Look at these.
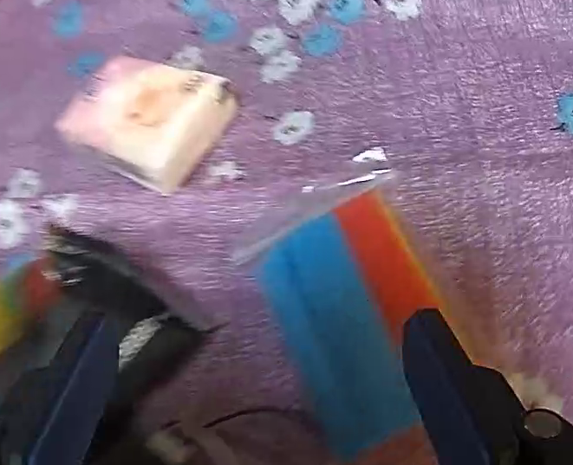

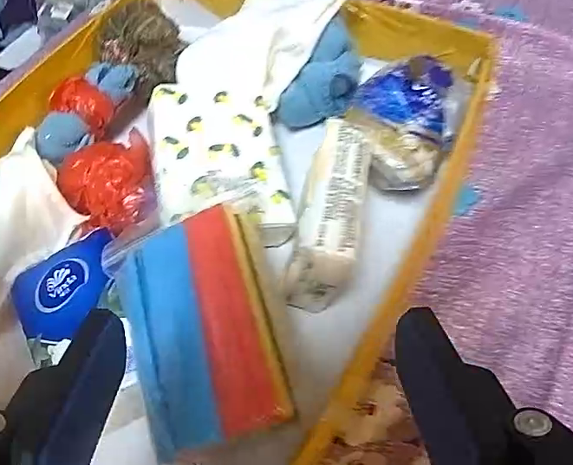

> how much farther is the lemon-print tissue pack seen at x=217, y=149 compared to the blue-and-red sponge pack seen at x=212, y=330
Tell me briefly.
By about 5.2 cm.
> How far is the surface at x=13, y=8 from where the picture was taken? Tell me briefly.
Roughly 93.0 cm.
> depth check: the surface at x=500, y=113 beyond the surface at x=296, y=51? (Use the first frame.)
no
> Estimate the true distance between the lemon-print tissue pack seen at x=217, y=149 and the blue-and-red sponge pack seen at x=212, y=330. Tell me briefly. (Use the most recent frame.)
Close to 8.3 cm.
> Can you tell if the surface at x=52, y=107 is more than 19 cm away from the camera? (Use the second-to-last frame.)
yes
